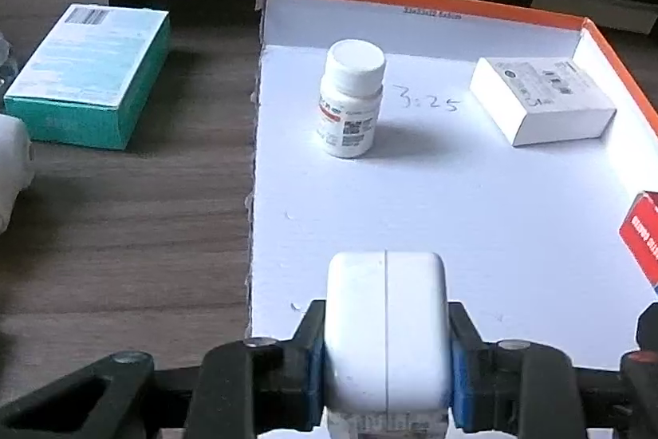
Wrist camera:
A curtain is lowered over the photo from its top edge. Which of the white charger or the white pill bottle at pixel (352,99) gets covered first?

the white pill bottle

Relative to the teal box at pixel (92,87), is steering to the left a move away from or toward it?

toward

If an ultrasonic sensor beside the lens pinged both, which echo would return first: the white charger or the white pill bottle at pixel (352,99)?

the white charger

Is `depth(the white charger) - depth(the white pill bottle at pixel (352,99))` negative or positive?

negative

